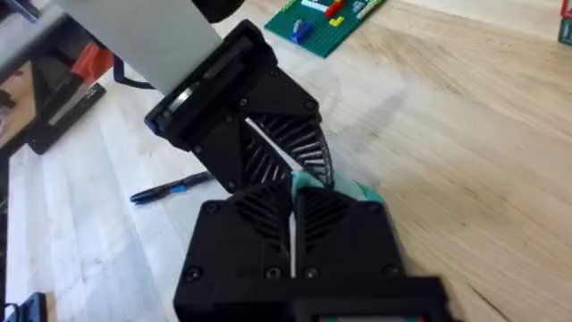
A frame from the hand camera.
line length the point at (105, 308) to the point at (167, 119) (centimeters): 28.5
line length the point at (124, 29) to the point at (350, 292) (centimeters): 18.0
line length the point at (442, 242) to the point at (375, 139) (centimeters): 12.1
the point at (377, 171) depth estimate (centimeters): 31.8
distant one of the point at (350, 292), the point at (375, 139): point at (375, 139)
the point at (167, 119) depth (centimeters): 21.7
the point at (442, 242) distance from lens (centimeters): 26.1
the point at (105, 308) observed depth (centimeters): 37.4
